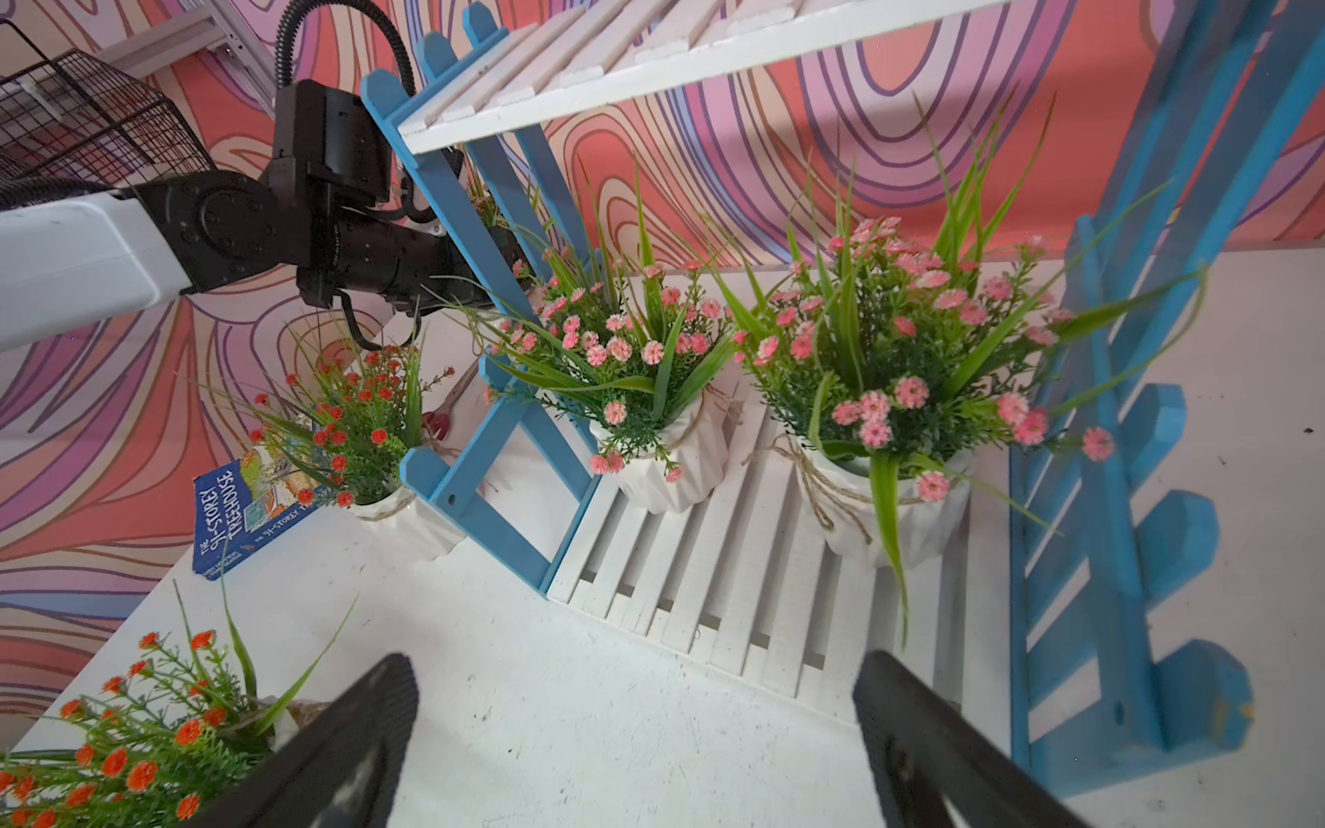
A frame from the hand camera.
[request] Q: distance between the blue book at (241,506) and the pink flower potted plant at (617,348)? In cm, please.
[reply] About 55 cm
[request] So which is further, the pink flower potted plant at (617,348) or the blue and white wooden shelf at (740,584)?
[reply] The blue and white wooden shelf
